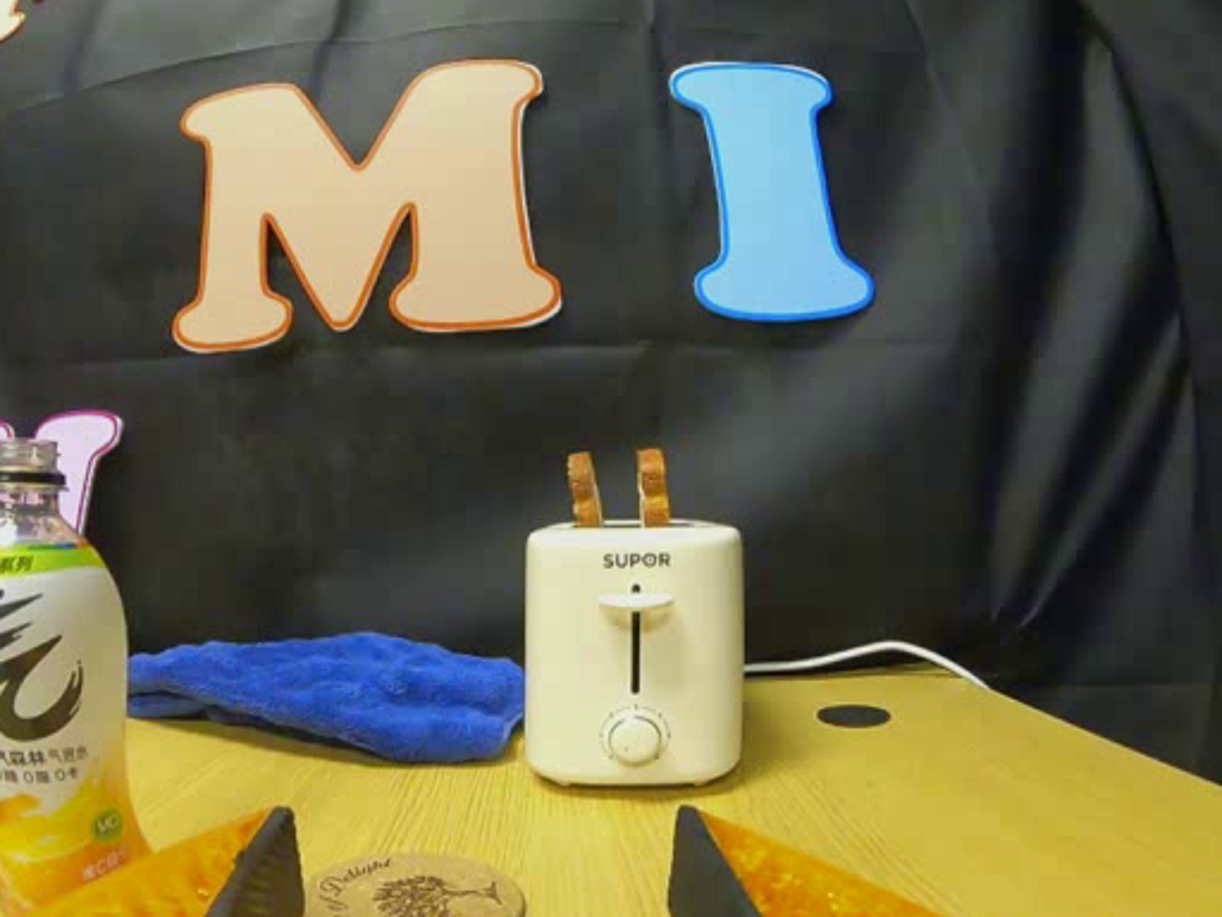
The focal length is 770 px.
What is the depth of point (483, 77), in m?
0.727
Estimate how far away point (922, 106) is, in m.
0.716
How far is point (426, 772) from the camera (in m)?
0.467
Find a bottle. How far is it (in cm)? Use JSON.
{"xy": [32, 648], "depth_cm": 19.5}
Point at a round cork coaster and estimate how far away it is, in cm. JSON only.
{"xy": [392, 906], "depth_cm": 28.1}
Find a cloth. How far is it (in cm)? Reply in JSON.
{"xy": [392, 696], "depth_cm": 53.4}
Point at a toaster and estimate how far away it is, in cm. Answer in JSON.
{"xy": [636, 588], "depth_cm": 41.4}
